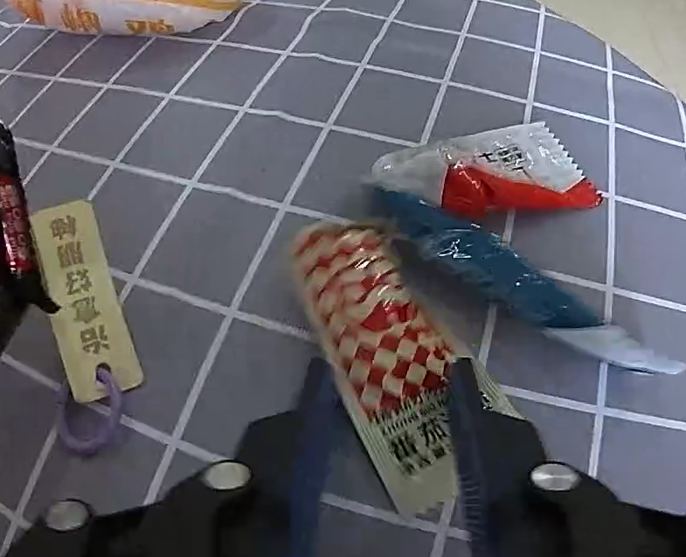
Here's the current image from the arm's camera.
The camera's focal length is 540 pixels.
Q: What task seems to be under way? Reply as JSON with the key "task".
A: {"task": "picking up a small packet from a table with a gripper"}
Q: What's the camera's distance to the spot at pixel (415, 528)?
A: It's roughly 10.4cm from the lens.
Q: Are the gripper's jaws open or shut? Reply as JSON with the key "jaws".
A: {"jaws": "open"}
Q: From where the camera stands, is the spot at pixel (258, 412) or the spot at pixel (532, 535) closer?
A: The spot at pixel (532, 535) is closest.
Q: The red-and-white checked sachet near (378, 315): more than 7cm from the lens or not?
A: yes
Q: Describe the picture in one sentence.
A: A dark two-fingered gripper reaches over a grey cloth with white grid lines, around a red-and-white checked packet, with other wrapped packets and a yellow tag on a purple ring nearby.
